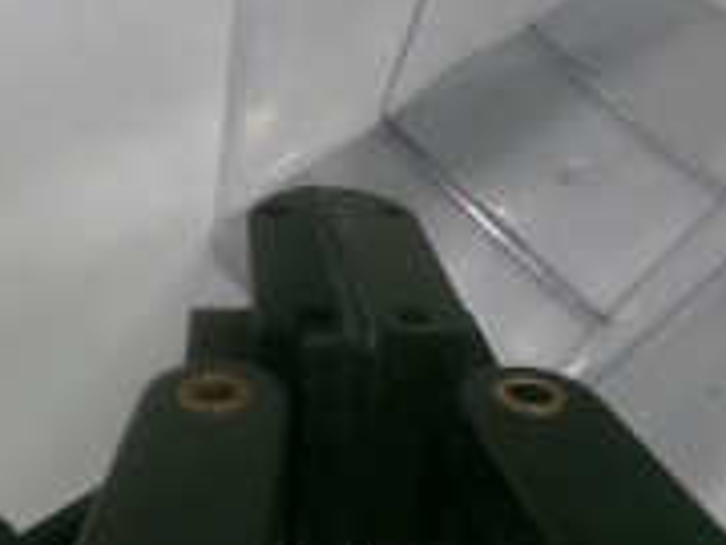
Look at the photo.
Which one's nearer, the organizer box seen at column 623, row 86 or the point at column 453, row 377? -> Looks like the point at column 453, row 377.
